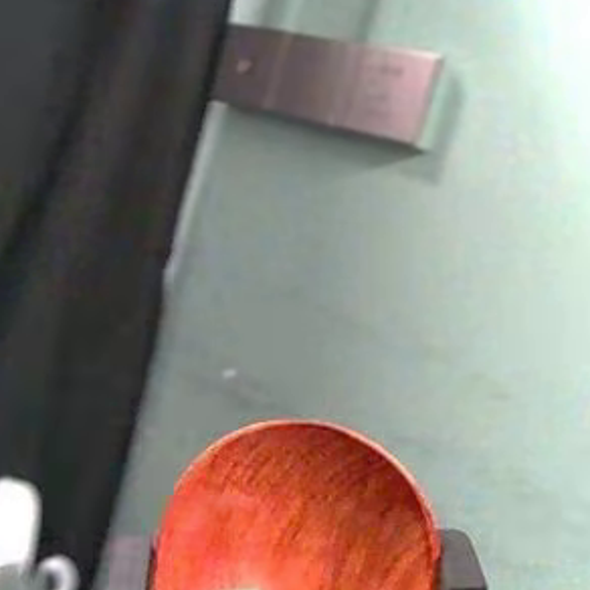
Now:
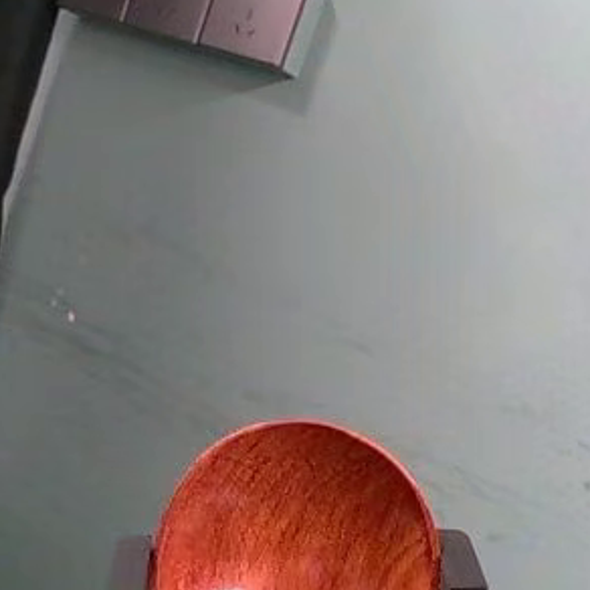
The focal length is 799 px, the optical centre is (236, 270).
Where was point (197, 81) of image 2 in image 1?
[336, 159]
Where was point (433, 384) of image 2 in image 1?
[571, 434]
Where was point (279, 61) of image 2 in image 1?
[412, 138]
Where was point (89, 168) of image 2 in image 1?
[241, 239]
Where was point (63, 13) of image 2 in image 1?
[216, 104]
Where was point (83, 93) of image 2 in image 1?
[234, 173]
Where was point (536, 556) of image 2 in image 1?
out of view
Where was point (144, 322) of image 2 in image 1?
[295, 377]
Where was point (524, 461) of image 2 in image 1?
out of view
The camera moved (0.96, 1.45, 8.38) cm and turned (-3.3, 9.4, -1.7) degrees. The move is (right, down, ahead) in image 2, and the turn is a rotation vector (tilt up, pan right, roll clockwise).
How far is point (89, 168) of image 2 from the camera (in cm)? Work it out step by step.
Match in image 1: (241, 239)
Lens distortion: small
With the camera's turn undone = (241, 239) rotated by (3.3, -9.4, 1.7) degrees = (110, 190)
Shift in y = 190 - 168 = 22 px
Pixels from centre = 190 - 270 = -80 px
Depth = (focal length * move down - pixels from centre * move ahead) / shift = (799 * 1.45 - (-80) * 8.38) / 22 = (1158.55 - (-670.4)) / 22 = 1828.95 / 22 = 83.1 cm
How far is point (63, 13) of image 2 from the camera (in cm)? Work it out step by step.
Match in image 1: (216, 104)
Lens distortion: small
With the camera's turn undone = (216, 104) rotated by (3.3, -9.4, 1.7) degrees = (88, 49)
Shift in y = 49 - 13 = 36 px
Pixels from centre = 49 - 270 = -221 px
Depth = (focal length * move down - pixels from centre * move ahead) / shift = (799 * 1.45 - (-221) * 8.38) / 36 = (1158.55 - (-1851.98)) / 36 = 3010.53 / 36 = 83.6 cm
